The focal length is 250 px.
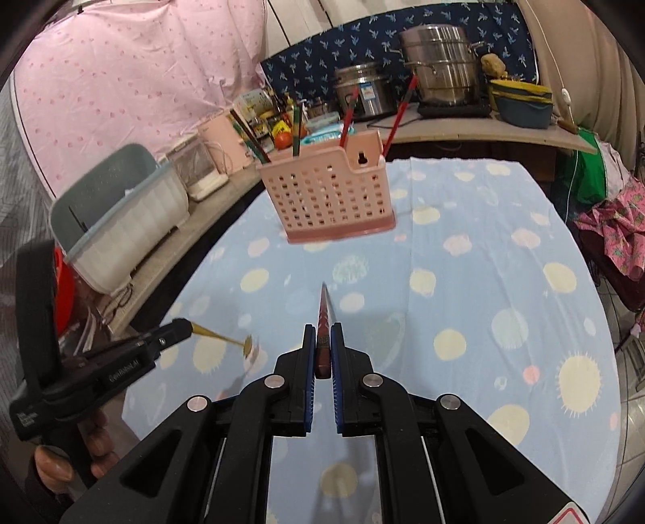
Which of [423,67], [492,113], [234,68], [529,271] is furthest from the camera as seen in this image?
[234,68]

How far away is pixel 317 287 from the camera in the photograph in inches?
13.20

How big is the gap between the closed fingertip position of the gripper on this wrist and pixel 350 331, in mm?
148

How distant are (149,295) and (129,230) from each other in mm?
169

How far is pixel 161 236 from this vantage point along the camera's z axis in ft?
1.868

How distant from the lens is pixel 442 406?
2.42 inches

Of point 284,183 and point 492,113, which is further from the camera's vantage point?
point 492,113

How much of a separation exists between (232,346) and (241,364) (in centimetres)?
3.5

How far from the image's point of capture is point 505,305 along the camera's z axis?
0.717 feet

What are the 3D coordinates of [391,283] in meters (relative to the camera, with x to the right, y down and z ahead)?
(0.082, 0.015, 0.299)

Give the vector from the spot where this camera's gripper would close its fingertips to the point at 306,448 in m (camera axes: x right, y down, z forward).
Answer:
(-0.018, 0.128, 0.059)

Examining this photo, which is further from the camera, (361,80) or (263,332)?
(361,80)

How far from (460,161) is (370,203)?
0.319 metres

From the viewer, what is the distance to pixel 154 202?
0.517 metres

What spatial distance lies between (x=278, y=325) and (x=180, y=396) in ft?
0.578

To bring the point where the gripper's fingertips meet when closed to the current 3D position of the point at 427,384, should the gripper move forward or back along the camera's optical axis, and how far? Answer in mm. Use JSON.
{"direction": "forward", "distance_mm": 69}

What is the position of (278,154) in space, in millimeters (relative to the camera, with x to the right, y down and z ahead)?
(-75, -190, 373)

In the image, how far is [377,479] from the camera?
15.0cm

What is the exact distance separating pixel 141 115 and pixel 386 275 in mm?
999

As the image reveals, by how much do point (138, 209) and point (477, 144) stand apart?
99.5cm

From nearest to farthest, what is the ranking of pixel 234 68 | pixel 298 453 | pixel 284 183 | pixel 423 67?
pixel 298 453
pixel 284 183
pixel 423 67
pixel 234 68

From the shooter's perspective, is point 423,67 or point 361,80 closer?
point 423,67

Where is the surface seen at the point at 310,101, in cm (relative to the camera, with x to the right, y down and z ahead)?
(-7.9, -97.5, 119.7)

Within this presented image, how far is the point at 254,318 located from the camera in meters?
0.332

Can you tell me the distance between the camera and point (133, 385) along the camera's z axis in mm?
306

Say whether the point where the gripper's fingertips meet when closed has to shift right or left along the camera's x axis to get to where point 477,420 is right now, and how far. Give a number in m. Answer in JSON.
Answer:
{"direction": "right", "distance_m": 0.043}

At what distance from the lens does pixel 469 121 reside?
620 millimetres
